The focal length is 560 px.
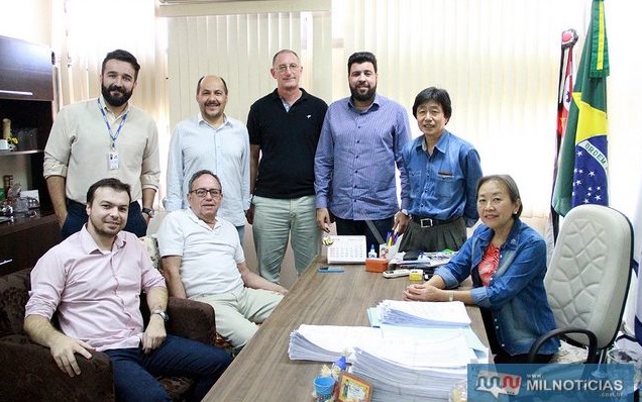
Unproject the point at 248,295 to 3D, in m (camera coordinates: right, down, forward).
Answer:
(-0.35, 0.45, 2.71)

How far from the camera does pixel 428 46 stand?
3.97m

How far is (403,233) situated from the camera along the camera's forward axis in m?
3.01

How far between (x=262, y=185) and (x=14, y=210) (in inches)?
71.9

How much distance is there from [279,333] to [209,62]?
294 cm

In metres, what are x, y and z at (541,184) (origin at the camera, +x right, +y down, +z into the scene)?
(1.54, -0.12, 3.95)

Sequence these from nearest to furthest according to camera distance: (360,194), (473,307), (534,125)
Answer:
(473,307) → (360,194) → (534,125)

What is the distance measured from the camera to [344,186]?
10.6 ft

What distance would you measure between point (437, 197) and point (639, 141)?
1.44 metres

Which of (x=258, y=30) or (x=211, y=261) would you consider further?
(x=258, y=30)

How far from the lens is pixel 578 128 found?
128 inches

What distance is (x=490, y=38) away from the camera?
12.8 feet

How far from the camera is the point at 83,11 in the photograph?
4.30 m

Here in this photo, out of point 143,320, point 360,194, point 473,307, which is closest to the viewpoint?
point 473,307

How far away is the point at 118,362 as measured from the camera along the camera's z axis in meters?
2.02

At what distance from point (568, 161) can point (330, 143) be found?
1.42 meters

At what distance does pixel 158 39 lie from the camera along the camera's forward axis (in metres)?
4.30

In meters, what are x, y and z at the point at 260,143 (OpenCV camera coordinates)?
(-0.37, -0.35, 3.48)

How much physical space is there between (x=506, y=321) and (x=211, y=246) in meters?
1.38

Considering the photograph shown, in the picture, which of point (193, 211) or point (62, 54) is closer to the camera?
point (193, 211)

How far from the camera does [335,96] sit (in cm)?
417

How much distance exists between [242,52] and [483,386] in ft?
11.0

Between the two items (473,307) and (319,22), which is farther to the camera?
(319,22)
